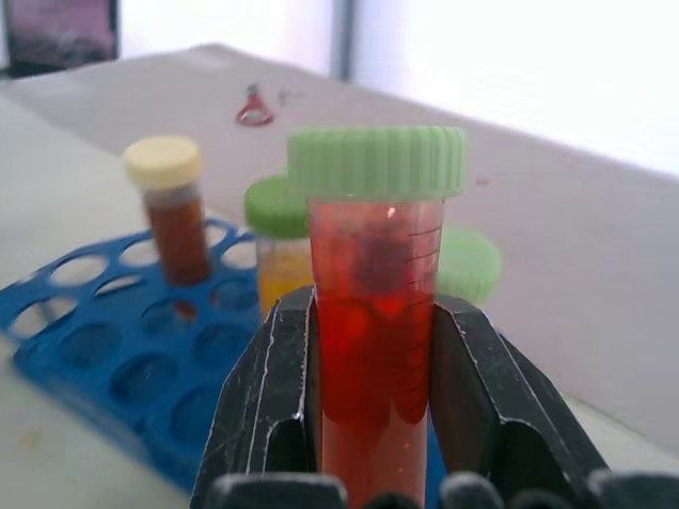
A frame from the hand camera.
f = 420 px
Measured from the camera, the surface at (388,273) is 8 centimeters away.
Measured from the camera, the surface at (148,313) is 21 centimeters away.
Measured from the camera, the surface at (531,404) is 6 centimeters away.
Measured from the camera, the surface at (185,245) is 21 centimeters away.
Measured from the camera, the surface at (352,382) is 8 centimeters away.
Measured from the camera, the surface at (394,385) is 8 centimeters away.
